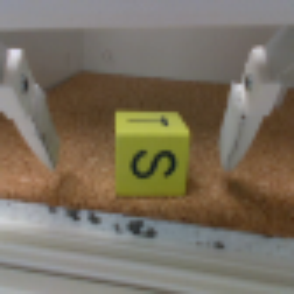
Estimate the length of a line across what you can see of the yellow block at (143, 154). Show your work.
Physical size ~ 3.3 cm
Opposite edges: (117, 154), (187, 154)
Size in pixels = 187 - 117 = 70 px
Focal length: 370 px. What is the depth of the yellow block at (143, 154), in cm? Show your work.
Distance = focal length * physical size / size in pixels = 370 * 3.3 / 70 = 17.4 cm
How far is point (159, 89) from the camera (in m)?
0.395
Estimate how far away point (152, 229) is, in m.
0.171
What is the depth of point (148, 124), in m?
0.181
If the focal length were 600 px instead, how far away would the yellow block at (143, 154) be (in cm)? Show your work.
Distance = focal length * physical size / size in pixels = 600 * 3.3 / 70 = 28.3 cm
